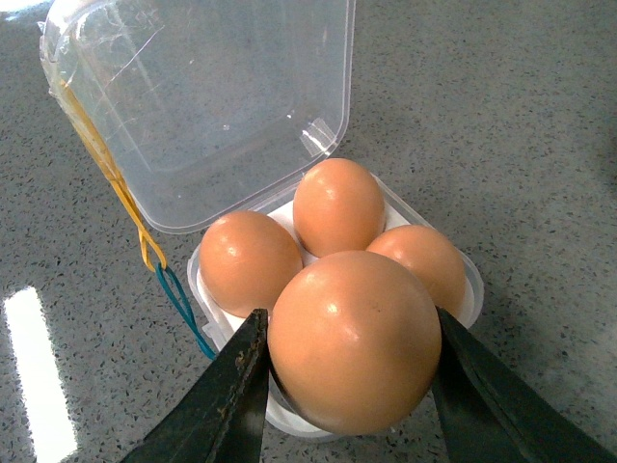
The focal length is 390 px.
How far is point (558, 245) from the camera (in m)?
0.200
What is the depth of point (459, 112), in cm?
27.2
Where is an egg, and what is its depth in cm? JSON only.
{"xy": [355, 340], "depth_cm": 7.6}
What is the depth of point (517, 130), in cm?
25.5
